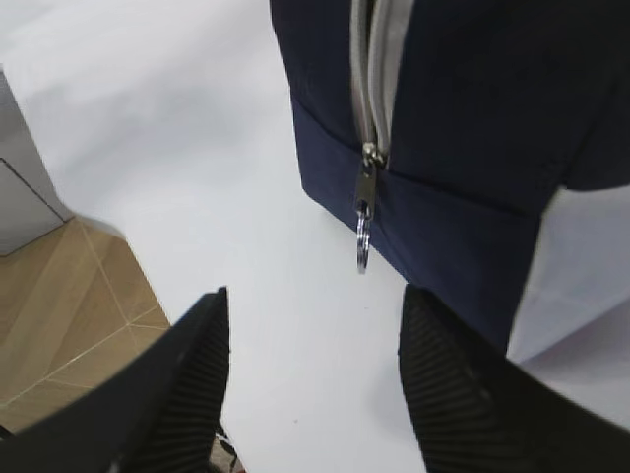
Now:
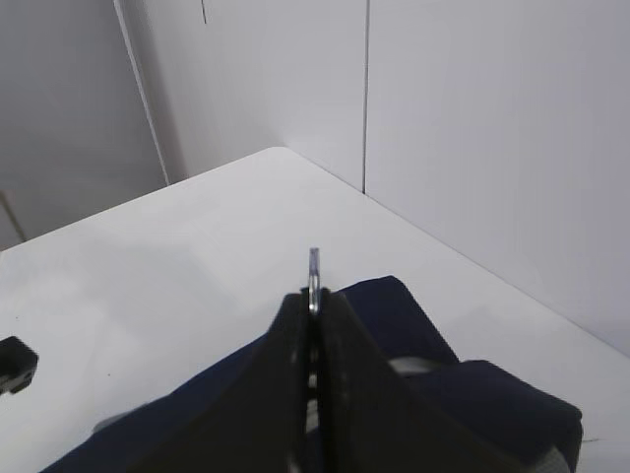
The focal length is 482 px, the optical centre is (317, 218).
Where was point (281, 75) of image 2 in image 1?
out of view
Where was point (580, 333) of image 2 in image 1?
out of view
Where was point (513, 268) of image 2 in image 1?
out of view
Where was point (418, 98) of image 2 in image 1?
out of view
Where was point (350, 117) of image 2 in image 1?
out of view
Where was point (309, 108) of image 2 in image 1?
out of view
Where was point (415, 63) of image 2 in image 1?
out of view
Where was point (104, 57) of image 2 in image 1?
out of view
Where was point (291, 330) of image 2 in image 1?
on the gripper
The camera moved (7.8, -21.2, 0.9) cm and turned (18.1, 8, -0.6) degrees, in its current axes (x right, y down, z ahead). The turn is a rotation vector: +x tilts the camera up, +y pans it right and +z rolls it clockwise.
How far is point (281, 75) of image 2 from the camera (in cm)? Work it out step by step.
Match in image 1: out of view, so can't triangulate
Estimated depth ≈ 71.4 cm
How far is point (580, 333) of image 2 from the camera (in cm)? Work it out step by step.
Match in image 1: out of view, so can't triangulate
Estimated depth ≈ 48.1 cm
